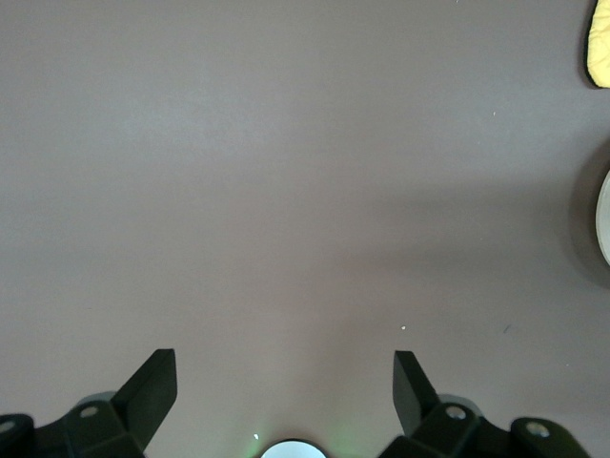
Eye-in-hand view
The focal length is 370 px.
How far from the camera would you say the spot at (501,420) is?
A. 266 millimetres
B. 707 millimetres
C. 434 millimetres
B
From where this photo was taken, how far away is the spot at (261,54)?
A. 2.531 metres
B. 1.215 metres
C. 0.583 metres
C
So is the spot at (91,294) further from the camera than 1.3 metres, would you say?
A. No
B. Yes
A
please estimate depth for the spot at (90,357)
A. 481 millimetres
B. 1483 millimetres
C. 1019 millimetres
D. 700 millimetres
D
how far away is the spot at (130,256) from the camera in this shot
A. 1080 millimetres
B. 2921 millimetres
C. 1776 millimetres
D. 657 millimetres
D
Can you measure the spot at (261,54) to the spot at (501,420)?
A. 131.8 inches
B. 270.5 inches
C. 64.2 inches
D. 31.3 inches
D
